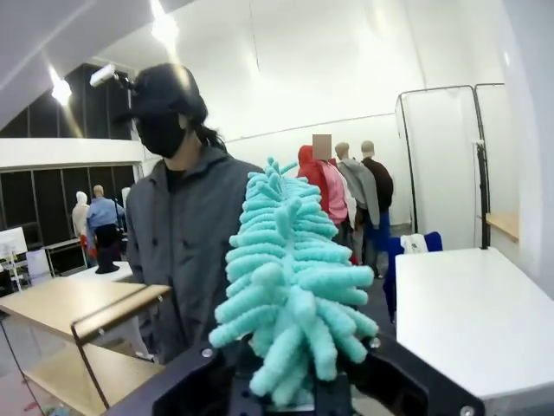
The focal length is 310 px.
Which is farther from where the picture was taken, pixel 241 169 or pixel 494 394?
pixel 241 169

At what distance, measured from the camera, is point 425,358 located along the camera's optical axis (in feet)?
2.21

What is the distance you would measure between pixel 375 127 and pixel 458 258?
4203 millimetres

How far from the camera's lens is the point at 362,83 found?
16.459 ft

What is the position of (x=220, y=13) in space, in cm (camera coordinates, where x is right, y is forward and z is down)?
(-111.6, 522.3, -405.6)

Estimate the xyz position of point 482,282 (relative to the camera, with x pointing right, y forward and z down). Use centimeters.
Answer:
(81.0, 101.9, 25.8)

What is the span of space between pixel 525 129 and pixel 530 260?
59.7 centimetres

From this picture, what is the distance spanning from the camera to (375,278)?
3230 millimetres

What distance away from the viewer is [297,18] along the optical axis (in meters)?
5.06

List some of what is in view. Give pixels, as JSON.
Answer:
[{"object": "duster", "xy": [291, 285]}]

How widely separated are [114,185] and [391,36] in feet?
21.71

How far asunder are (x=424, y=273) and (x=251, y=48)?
17.925 ft

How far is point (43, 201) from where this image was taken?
193.57 inches

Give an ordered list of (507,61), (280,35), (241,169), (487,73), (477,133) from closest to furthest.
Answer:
(241,169), (507,61), (477,133), (487,73), (280,35)

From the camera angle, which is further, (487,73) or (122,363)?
(487,73)

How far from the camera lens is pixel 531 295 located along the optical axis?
813 mm

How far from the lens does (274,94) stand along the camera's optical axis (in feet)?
17.57

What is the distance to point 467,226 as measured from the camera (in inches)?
113.50
